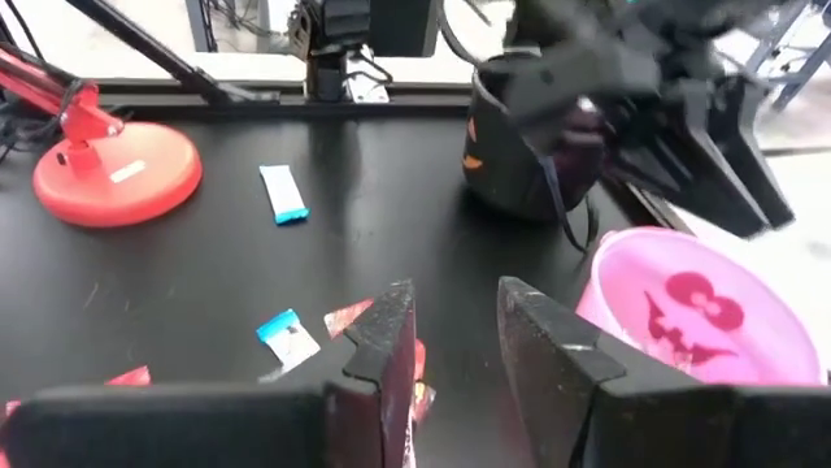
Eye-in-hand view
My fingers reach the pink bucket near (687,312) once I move 217mm to the right, 131mm down and 209mm forward.
